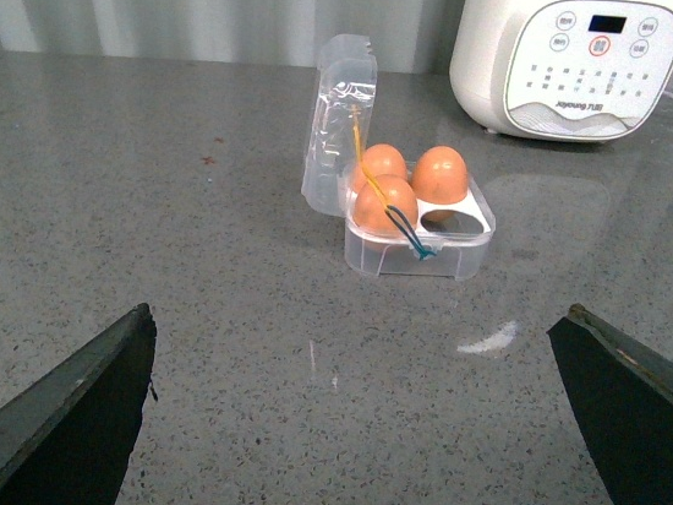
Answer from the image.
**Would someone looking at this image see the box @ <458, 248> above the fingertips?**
Yes.

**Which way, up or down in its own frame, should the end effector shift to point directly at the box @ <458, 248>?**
In the tool frame, the vertical direction toward the box @ <458, 248> is down.

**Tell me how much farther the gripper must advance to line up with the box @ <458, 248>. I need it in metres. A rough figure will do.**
Still 0.19 metres.

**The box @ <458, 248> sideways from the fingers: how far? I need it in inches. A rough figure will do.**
For the box @ <458, 248>: 3 inches to the right.

